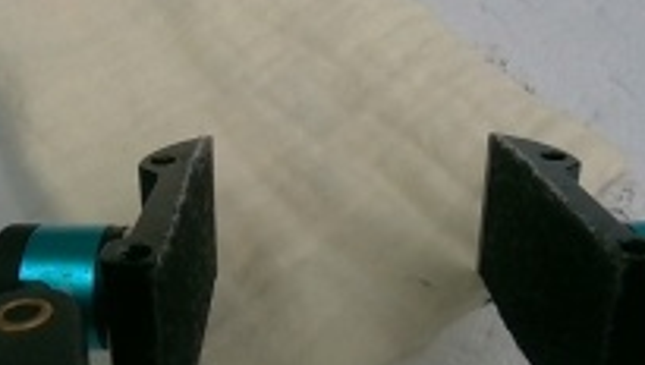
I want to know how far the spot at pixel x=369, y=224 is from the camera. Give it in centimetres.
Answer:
In camera coordinates, the spot at pixel x=369, y=224 has a depth of 14 cm.
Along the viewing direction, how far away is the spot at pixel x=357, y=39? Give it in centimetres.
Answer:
In this image, the depth of the spot at pixel x=357, y=39 is roughly 16 cm.
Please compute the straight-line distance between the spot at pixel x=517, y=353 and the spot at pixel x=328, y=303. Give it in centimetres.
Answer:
From the spot at pixel x=517, y=353 to the spot at pixel x=328, y=303 it is 3 cm.
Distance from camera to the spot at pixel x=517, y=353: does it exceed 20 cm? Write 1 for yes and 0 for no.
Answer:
0
